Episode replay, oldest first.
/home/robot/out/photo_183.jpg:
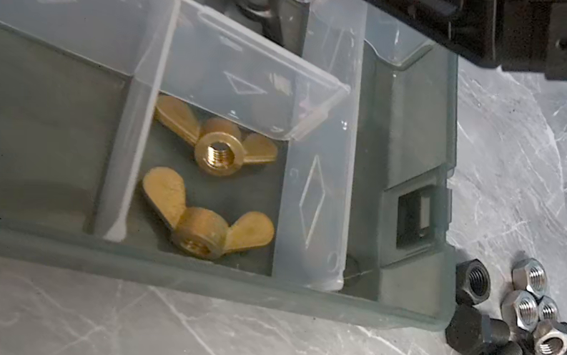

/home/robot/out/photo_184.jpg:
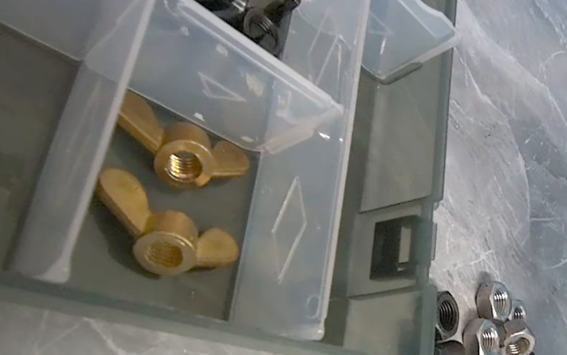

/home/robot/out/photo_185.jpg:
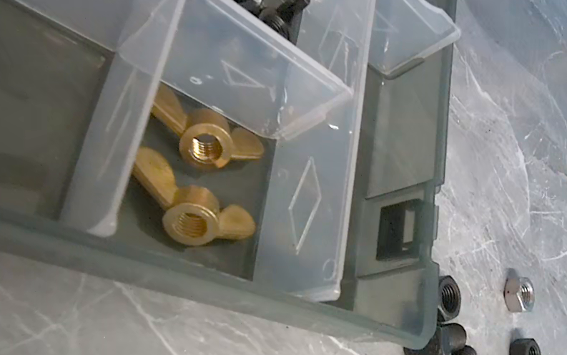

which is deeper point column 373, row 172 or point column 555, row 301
Point column 555, row 301.
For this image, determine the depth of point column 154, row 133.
~19.9 centimeters.
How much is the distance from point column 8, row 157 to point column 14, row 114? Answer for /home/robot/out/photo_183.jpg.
~1.4 centimeters.
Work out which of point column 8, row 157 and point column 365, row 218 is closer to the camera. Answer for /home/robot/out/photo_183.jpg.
Point column 8, row 157.
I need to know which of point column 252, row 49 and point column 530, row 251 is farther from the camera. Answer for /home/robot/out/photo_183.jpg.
Point column 530, row 251.
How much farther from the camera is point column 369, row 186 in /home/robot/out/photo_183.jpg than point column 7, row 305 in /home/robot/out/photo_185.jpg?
9.0 centimeters.
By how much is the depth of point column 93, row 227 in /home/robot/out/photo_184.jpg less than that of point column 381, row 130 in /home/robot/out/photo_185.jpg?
9.7 centimeters.
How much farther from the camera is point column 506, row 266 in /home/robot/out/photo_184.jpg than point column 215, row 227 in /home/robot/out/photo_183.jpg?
12.4 centimeters.
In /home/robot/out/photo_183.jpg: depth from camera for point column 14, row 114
~19.4 centimeters.
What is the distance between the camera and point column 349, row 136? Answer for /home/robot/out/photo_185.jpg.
~17.7 centimeters.
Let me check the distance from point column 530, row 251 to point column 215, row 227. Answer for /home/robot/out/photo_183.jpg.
~22.9 centimeters.
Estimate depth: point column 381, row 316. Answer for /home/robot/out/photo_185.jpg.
~21.6 centimeters.
